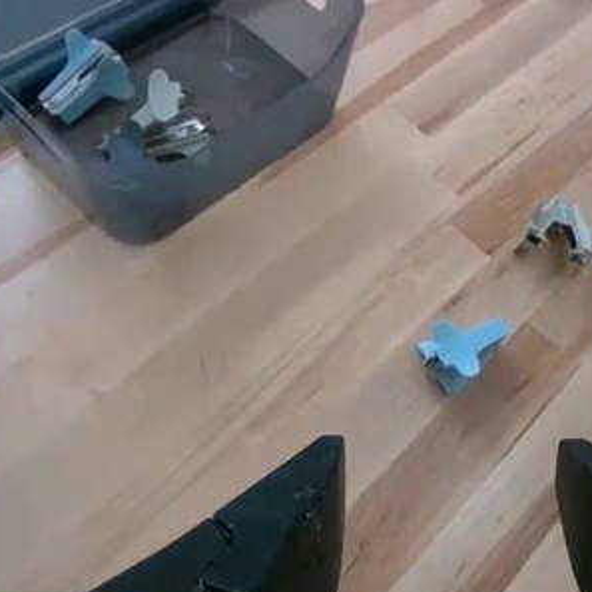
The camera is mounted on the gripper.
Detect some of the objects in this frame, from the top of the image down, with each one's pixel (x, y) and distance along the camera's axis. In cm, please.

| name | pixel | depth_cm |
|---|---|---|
| blue clip | [92, 72] | 39.2 |
| blue clip | [455, 355] | 35.8 |

